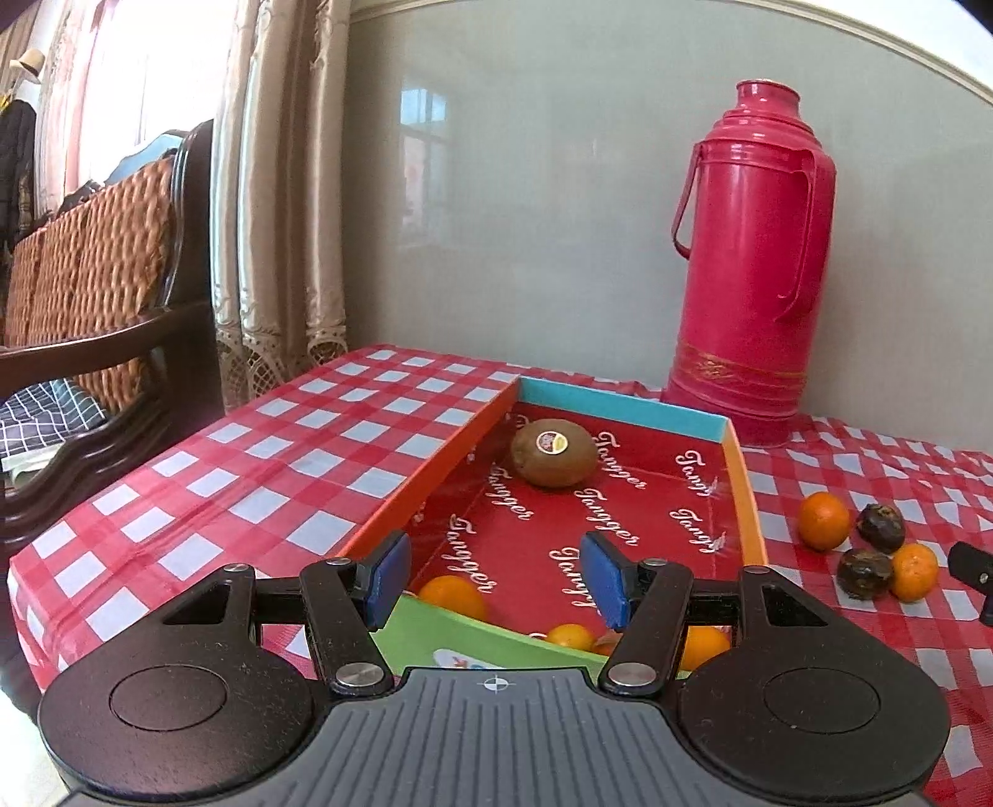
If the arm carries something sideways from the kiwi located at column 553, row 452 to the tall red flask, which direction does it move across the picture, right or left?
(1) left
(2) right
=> (2)
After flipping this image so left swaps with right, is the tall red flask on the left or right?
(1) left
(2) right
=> (1)
